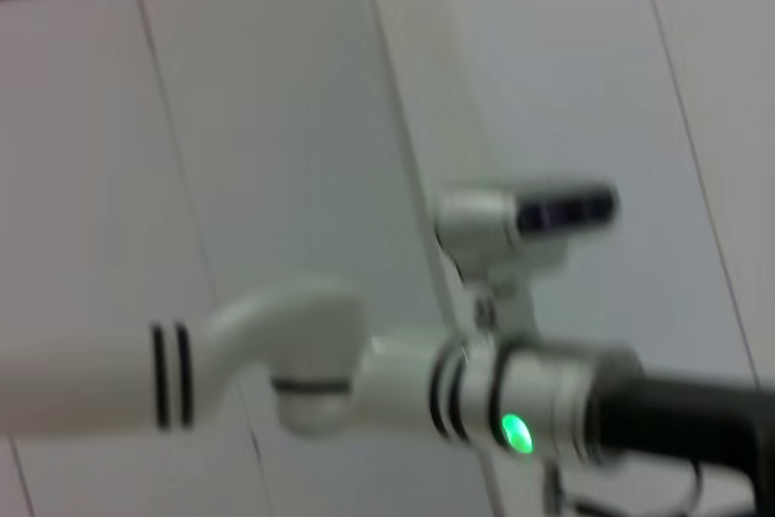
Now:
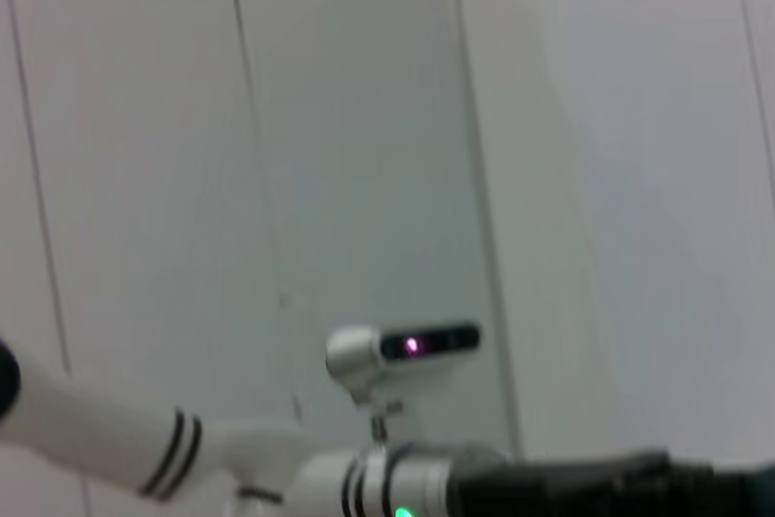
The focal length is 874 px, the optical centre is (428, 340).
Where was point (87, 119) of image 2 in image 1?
out of view
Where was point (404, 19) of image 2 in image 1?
[309, 13]
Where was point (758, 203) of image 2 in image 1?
[679, 165]
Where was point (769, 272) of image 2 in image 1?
[699, 237]
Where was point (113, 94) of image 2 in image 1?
[10, 123]
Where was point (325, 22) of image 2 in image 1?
[226, 25]
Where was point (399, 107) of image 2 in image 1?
[314, 106]
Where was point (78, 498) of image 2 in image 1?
out of view
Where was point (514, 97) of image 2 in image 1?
[429, 83]
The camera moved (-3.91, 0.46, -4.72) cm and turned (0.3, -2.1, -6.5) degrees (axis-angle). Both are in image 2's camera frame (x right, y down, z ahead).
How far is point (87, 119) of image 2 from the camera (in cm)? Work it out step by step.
In image 1: out of view, so can't triangulate
Depth by eye ≈ 136.0 cm
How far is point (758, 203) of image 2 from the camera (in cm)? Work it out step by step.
In image 1: (679, 165)
Lens distortion: small
With the camera's turn undone = (679, 165) rotated by (-0.3, 2.1, 6.5) degrees = (732, 199)
Parallax in x = 732 - 758 = -26 px
Pixels from centre = 732 - 428 = 304 px
Depth = (focal length · move right - pixels from centre · move ahead) / parallax = (874 · (-3.91) - 304 · (-4.72)) / (-26) = (-3417.34 - (-1434.88)) / (-26) = -1982.46 / (-26) = 76.2 cm
